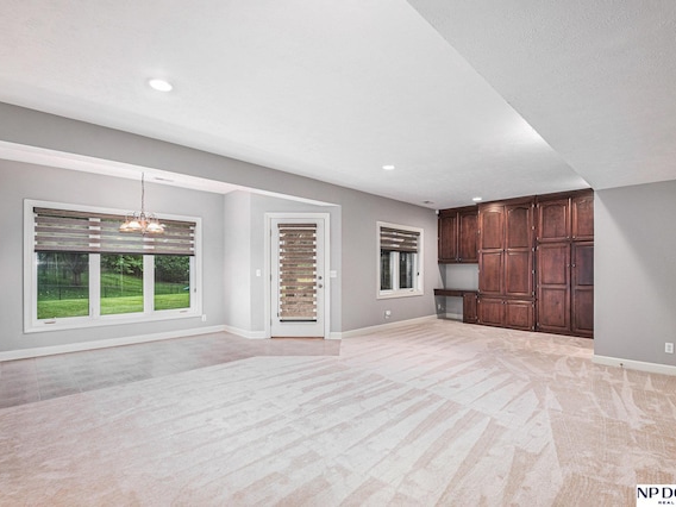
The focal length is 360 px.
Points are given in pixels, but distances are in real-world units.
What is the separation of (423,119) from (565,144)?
3.93 ft

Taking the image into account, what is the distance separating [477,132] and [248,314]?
15.1 ft

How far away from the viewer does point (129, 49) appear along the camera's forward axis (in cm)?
225

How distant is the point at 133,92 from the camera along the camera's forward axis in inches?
111

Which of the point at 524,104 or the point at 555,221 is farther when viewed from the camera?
the point at 555,221

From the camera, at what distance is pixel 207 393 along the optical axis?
11.8 ft

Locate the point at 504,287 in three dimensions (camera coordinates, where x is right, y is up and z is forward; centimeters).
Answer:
(333, -68, 719)

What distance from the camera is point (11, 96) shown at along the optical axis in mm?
2925

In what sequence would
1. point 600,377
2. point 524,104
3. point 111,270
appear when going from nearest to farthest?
1. point 524,104
2. point 600,377
3. point 111,270

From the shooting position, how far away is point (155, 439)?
2656mm

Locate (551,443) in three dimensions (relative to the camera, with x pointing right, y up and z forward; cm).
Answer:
(152, -135, 255)

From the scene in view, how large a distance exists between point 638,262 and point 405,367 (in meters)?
3.12

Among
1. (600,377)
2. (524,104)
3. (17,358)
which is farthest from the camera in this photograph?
(17,358)

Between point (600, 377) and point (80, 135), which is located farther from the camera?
point (600, 377)

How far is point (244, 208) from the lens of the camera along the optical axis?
6.42 m

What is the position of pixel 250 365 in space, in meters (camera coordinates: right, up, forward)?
(-1.10, -1.42, 4.55)

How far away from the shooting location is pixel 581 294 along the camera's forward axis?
20.4 feet

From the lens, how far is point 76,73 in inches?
99.8

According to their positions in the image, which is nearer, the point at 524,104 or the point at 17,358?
the point at 524,104

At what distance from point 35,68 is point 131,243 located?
393 centimetres

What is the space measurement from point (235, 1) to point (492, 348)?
17.7ft

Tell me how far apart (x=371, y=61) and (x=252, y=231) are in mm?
4333

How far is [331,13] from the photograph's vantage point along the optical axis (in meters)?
1.91
